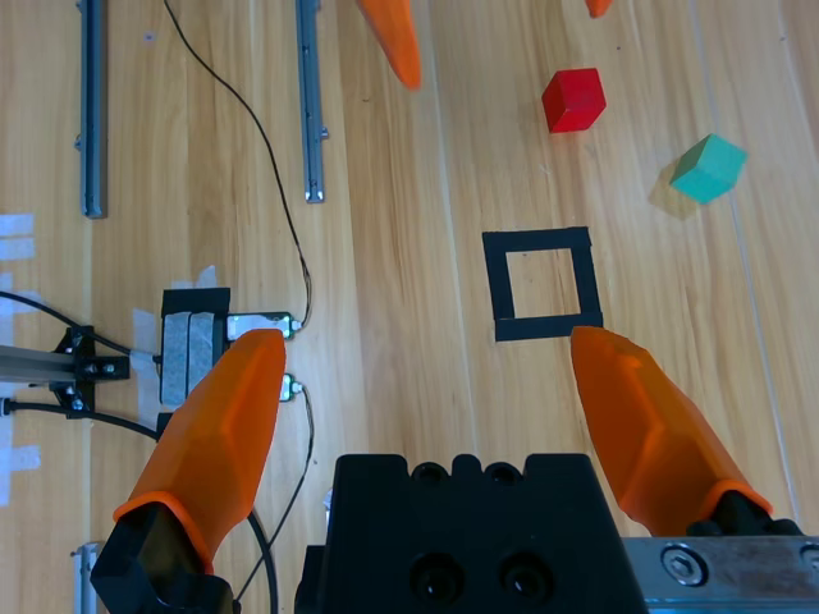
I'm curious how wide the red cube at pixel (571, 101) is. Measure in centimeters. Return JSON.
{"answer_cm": 5.7}

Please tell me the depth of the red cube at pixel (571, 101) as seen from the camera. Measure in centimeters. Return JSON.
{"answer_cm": 45.1}

